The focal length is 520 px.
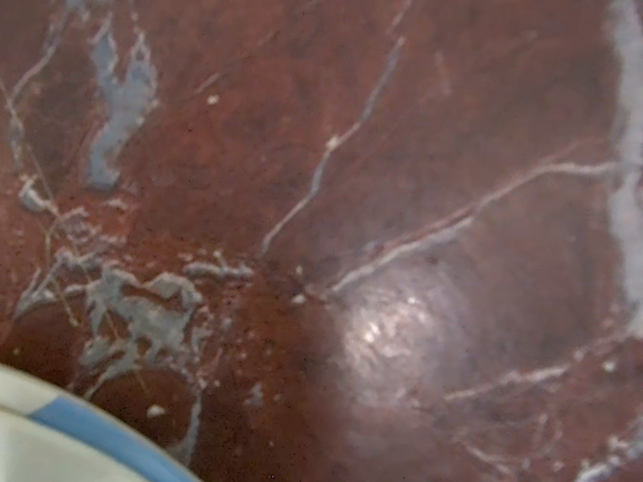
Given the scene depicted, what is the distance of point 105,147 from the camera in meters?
0.081

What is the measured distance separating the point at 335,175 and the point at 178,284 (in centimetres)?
3.1

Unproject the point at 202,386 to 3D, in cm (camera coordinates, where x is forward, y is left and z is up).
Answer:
(9.3, 2.2, -2.5)

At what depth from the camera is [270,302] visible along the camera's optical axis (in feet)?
0.303

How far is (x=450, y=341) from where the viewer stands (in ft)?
0.330

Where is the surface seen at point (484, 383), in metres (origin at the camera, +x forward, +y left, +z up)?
(0.103, -0.027, -0.024)

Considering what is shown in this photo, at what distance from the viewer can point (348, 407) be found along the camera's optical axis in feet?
0.326

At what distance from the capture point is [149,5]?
0.079 meters

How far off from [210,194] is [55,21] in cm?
3.6

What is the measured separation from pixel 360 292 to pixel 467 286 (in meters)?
0.018

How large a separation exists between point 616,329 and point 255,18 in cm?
7.7

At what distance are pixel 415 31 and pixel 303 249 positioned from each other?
35 millimetres

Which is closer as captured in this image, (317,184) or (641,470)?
(317,184)

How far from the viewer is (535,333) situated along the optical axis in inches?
4.07

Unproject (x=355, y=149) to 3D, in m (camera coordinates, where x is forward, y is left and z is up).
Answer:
(0.090, -0.004, 0.014)

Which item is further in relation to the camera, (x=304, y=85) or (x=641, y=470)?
(x=641, y=470)

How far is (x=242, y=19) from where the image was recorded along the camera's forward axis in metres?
0.083

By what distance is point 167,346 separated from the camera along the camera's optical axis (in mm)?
90

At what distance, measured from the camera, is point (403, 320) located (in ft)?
0.322

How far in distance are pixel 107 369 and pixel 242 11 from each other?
0.202 ft
